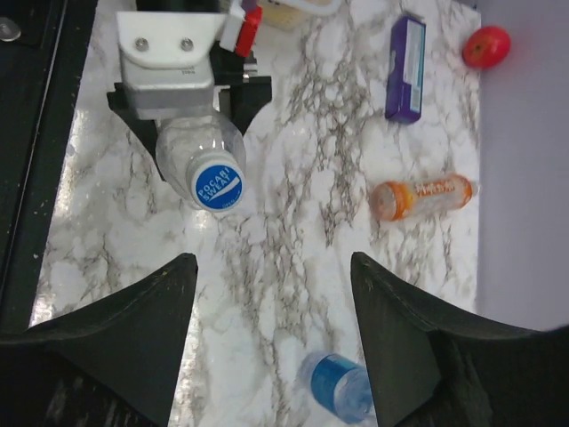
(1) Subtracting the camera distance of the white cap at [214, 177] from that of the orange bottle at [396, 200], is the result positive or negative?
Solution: Positive
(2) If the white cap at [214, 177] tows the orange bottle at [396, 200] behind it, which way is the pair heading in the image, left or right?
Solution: Left
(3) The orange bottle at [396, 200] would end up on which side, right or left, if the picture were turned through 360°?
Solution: Right
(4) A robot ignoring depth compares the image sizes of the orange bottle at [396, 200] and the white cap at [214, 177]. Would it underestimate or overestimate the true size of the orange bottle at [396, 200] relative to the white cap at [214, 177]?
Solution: Underestimate
